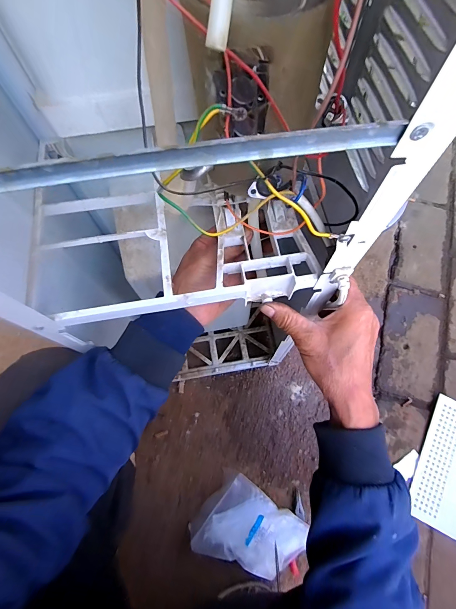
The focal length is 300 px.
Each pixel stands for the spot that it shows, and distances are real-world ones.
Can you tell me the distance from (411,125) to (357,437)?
24.0 centimetres

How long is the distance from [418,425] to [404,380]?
0.351 ft

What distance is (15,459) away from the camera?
0.276 meters

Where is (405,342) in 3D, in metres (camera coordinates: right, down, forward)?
(0.465, 0.099, 0.791)

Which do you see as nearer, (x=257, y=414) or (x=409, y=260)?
(x=257, y=414)

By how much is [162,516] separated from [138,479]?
92mm

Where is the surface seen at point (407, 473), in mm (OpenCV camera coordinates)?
(409, 383, 688)

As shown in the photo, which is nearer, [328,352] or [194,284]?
[328,352]

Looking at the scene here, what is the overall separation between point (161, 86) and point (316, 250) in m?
0.193

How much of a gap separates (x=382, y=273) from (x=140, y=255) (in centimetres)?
70.8

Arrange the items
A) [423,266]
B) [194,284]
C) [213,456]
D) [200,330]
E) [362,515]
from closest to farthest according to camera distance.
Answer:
1. [362,515]
2. [194,284]
3. [200,330]
4. [213,456]
5. [423,266]

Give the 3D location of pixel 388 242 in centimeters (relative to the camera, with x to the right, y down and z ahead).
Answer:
(46.9, -18.2, 88.6)

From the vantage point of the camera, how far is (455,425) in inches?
27.87

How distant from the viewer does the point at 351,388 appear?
279 mm

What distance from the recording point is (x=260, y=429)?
2.339 feet

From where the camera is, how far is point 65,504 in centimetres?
26.8

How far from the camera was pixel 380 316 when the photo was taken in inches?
32.19

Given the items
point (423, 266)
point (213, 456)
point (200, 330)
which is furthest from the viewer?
point (423, 266)

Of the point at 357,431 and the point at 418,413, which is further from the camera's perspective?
the point at 418,413

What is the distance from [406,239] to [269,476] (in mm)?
765

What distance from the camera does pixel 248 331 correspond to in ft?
2.532

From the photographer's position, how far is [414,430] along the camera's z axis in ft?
2.351

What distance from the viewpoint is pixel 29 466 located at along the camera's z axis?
0.272 m
